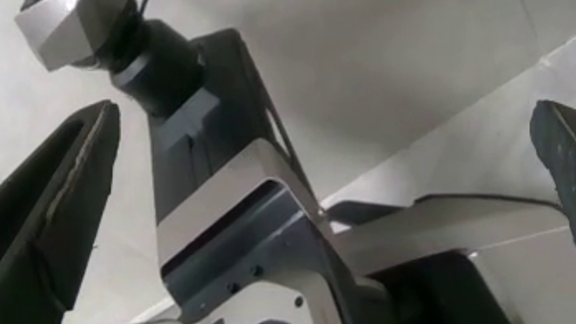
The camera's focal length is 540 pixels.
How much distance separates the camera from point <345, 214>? Estimated at 27.3 in.
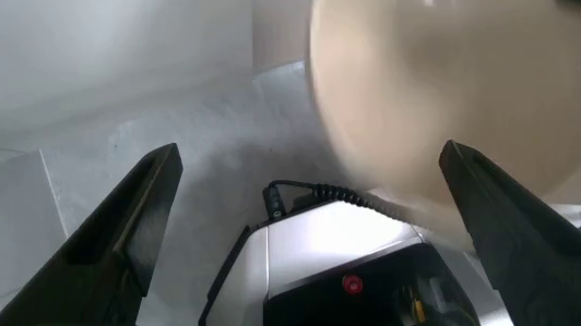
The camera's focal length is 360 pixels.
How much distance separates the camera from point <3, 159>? Estimated at 21.5 in.
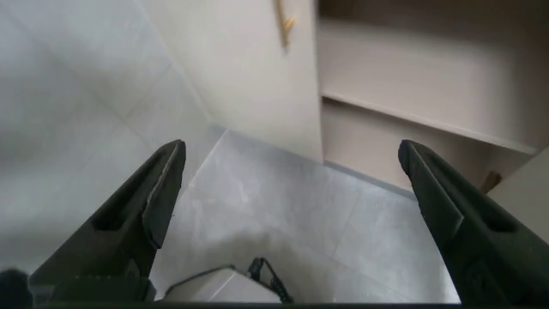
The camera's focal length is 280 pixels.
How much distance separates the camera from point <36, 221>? Estimated at 24.0 in.
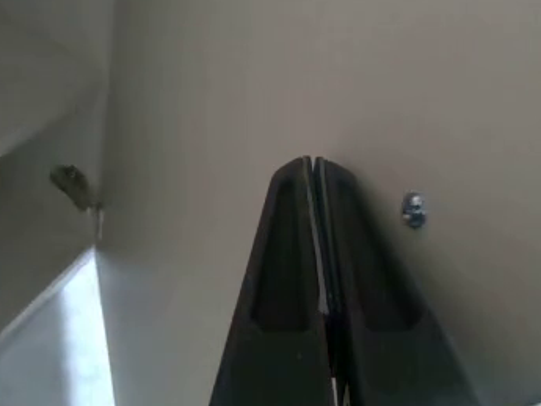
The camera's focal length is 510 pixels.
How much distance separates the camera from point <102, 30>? Estimated at 16.8 in.
